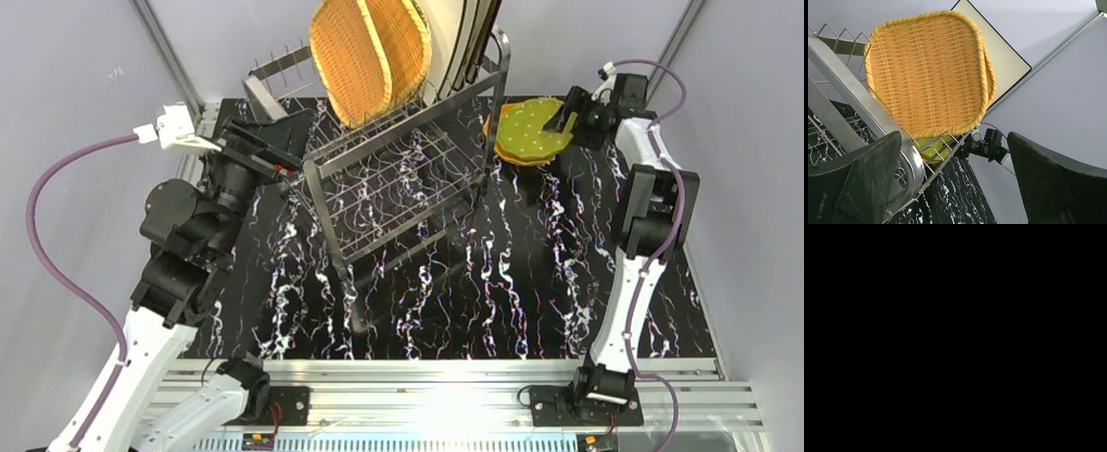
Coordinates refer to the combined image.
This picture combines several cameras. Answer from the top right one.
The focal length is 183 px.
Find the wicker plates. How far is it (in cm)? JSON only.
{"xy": [927, 70], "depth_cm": 30.9}
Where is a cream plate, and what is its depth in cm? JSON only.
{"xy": [1006, 58], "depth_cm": 38.4}
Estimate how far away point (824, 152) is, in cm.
51.5
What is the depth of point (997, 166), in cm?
93.7
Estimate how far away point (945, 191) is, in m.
0.749
